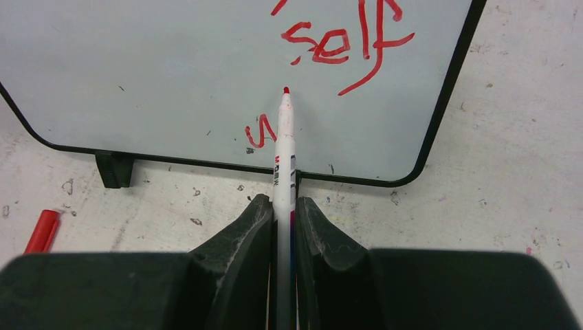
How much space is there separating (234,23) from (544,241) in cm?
25.8

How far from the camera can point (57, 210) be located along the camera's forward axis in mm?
255

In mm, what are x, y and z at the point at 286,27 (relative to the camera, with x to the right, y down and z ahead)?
(-2, -70, 152)

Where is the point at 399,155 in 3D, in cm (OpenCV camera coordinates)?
(7.1, -0.6, 19.0)

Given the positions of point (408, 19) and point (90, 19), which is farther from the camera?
point (90, 19)

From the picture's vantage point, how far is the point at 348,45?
0.499ft

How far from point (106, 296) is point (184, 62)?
0.169 meters

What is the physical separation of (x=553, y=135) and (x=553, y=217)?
64mm

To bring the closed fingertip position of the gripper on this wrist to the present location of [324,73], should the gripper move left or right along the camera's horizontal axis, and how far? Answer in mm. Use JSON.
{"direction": "right", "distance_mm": 23}

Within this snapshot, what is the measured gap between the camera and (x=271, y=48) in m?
0.161

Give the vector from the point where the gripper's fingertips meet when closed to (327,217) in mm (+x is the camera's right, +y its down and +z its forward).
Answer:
(33, 23, 84)

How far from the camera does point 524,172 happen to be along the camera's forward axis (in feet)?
0.741

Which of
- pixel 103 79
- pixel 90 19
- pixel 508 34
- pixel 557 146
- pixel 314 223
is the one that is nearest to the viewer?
pixel 314 223

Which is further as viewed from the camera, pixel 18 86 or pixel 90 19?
pixel 18 86

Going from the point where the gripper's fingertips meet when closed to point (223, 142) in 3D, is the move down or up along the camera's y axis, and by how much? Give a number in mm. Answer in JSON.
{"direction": "up", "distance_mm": 34}

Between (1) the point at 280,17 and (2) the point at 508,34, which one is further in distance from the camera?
(2) the point at 508,34

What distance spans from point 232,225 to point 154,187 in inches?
7.07

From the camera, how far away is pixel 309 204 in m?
0.123

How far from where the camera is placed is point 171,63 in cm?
17.6

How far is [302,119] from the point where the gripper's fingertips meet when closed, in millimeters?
60

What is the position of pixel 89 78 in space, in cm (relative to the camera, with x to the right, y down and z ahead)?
(-13.1, -5.6, 19.3)

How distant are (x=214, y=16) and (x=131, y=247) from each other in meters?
0.192

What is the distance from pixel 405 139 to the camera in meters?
0.183

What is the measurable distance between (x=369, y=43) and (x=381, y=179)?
0.308ft

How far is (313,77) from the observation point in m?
0.167

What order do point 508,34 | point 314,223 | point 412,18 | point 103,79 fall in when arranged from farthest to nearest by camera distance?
1. point 508,34
2. point 103,79
3. point 412,18
4. point 314,223

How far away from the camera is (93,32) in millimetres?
172
